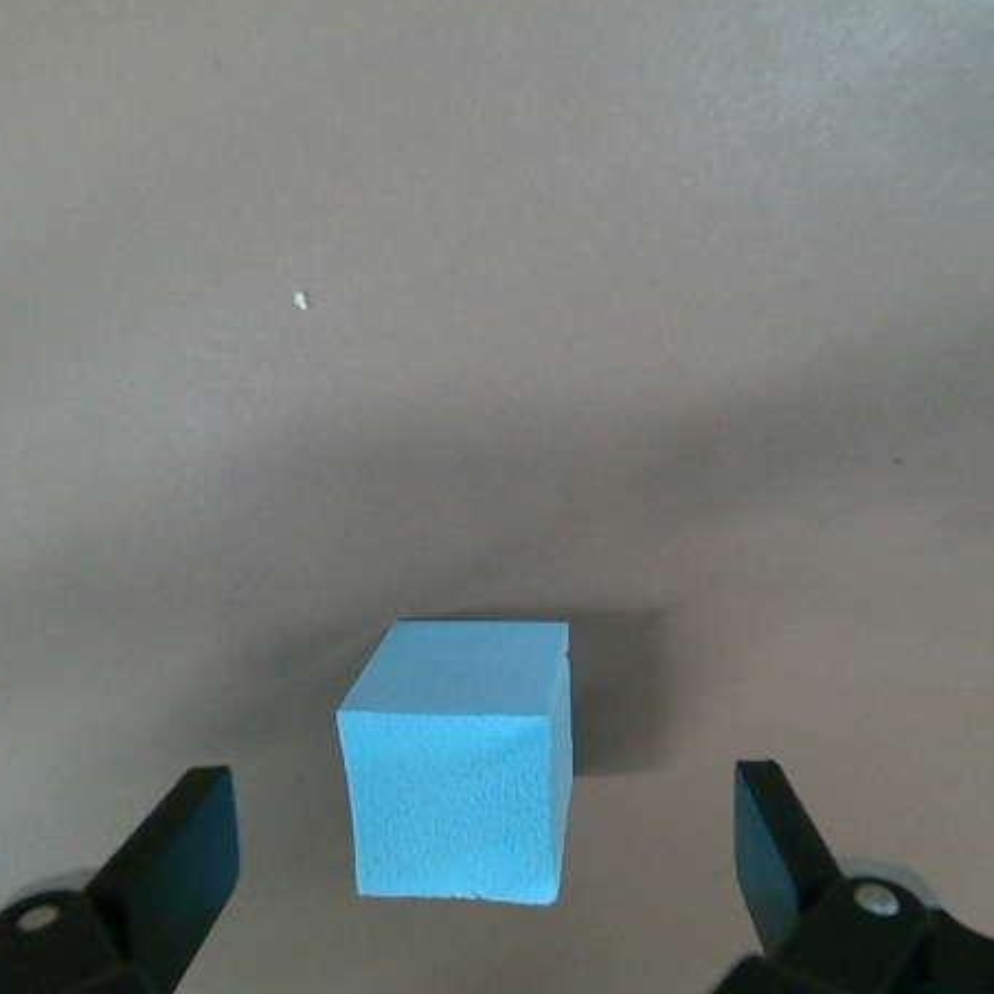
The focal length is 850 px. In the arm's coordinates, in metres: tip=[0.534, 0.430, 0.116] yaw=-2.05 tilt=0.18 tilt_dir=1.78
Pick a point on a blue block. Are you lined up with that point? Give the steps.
Blue block: at (457, 714)
Spot straight below the gripper: (556, 574)
Offset right in the picture: about -0.019 m
Offset up in the picture: about -0.016 m
Picture right, in the arm's axes = (cos(yaw), sin(yaw)) = (cos(-2.05), sin(-2.05)) = (-0.461, -0.887)
Picture up, in the arm's axes = (-sin(yaw), cos(yaw)) = (0.887, -0.461)
Move = offset right * picture right + offset up * picture up = -0.019 * (-0.461, -0.887) + (-0.016) * (0.887, -0.461) = (-0.005, 0.024) m
New position = tip + move = (0.534, 0.430) + (-0.005, 0.024) = (0.529, 0.454) m
Distance to move = sqrt((-0.005)^2 + 0.024^2) = 0.025 m
Lined up (within 0.02 m)? 0.025 >= 0.02, so no
